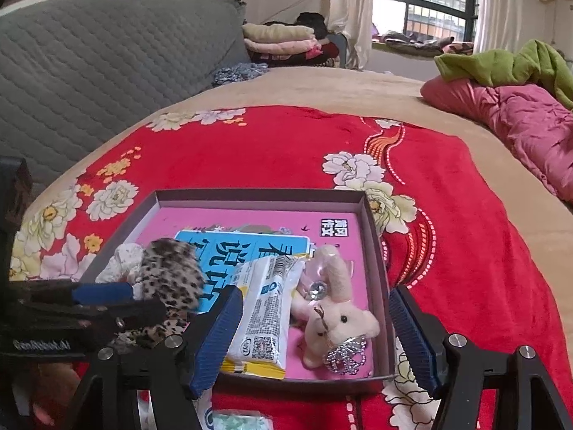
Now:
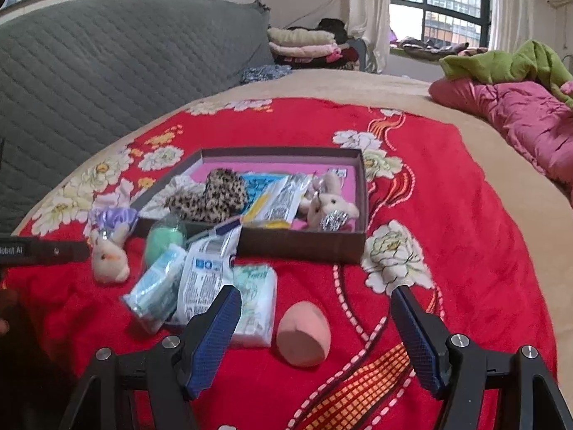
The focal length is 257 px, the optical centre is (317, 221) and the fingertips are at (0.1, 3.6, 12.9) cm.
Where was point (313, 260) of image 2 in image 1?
[320, 395]
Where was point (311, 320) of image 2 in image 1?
out of view
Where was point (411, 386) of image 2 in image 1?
out of view
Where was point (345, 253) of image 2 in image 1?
[362, 388]
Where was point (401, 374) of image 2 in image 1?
out of view
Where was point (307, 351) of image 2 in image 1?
out of view
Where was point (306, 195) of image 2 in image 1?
[299, 289]
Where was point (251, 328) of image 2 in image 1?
out of view
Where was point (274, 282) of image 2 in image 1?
out of view
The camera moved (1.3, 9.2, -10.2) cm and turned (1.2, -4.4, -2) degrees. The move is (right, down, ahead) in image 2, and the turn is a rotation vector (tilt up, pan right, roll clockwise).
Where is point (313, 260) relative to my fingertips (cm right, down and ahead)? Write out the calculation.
In image 1: (320, 395)
Lens distortion: too large to triangulate
Depth by eye: about 25.5 cm
Right of the camera = (x - centre x) * depth / focal length = (313 - 317) * 25.5 / 257 = -0.4 cm
Down from the camera = (y - centre y) * depth / focal length = (260 - 221) * 25.5 / 257 = 3.9 cm
Offset = (right, down, depth) - fingertips = (-0.4, 3.9, 25.5) - (0.1, 3.6, 12.9) = (-0.5, 0.3, 12.6) cm
Between the fingers? no
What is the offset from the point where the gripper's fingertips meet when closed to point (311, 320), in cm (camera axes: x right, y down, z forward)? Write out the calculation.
In image 1: out of view, so can't triangulate
Depth by eye: about 17.5 cm
Right of the camera: about -0.5 cm
Down from the camera: about 7.1 cm
Offset = (right, down, depth) - fingertips = (-0.5, 7.1, 17.5) - (0.1, 3.6, 12.9) = (-0.6, 3.5, 4.6) cm
Between the fingers? no
